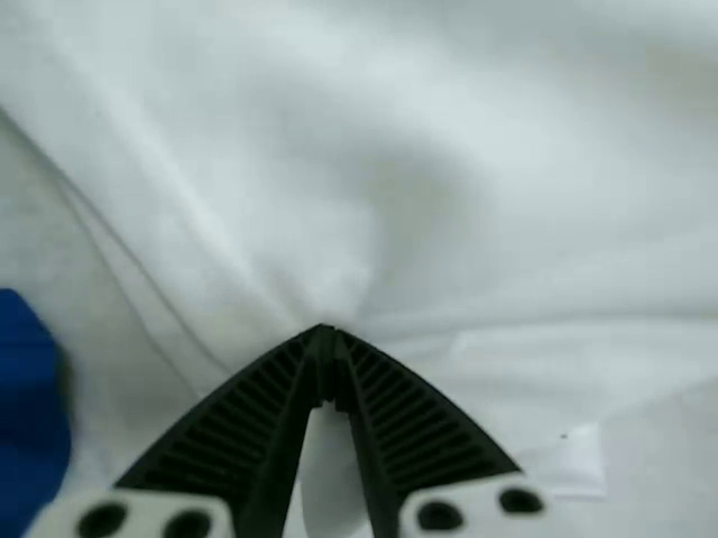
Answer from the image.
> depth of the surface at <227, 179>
4.3 inches
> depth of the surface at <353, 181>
4.3 inches
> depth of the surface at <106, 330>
4.8 inches
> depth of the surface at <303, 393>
4.2 inches
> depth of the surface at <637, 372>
4.7 inches
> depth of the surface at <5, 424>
4.4 inches
